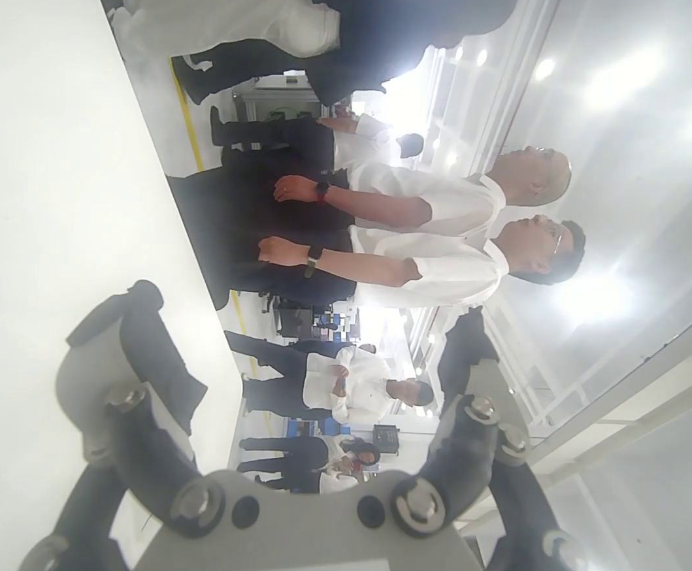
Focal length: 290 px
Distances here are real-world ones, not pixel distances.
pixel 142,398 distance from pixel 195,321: 58 cm
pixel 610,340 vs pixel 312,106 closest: Pixel 312,106
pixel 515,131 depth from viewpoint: 456 cm
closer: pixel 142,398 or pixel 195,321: Pixel 142,398
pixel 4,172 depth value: 22 cm
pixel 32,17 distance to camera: 25 cm
